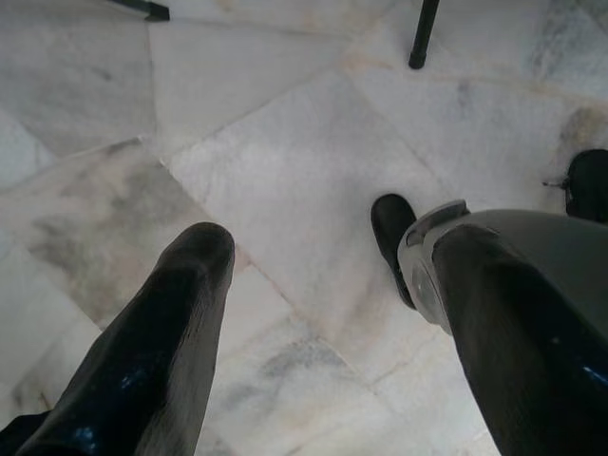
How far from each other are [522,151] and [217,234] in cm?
57.7

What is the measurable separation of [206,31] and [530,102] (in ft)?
1.568

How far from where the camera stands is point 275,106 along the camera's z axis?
1.877 feet

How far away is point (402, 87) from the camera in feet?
1.819

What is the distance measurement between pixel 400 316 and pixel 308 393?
0.195 m

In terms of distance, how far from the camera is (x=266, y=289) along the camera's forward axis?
60.5cm

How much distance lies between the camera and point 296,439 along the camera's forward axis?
2.074 ft

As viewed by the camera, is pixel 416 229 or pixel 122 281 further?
pixel 122 281

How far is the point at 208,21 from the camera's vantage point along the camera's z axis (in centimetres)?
55.6

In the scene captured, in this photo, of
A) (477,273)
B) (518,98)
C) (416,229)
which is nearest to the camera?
(477,273)

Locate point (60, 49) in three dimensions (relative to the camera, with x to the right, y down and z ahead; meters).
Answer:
(-0.370, -0.270, 0.570)

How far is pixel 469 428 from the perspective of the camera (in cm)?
60.5

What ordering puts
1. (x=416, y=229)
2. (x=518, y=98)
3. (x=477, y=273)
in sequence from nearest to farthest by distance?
(x=477, y=273), (x=416, y=229), (x=518, y=98)

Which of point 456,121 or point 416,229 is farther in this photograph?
point 456,121

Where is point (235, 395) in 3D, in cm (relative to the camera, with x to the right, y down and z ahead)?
(-11.7, 27.4, 62.8)

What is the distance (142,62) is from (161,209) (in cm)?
22.1

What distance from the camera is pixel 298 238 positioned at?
23.38 inches

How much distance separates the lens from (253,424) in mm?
633

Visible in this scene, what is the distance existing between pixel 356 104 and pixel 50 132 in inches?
18.63

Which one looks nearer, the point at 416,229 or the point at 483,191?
the point at 416,229

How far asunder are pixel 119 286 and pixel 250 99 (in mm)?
360

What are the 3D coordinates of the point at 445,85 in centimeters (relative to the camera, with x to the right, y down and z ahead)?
(20.0, -20.7, 54.8)

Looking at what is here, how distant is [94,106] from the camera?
580mm
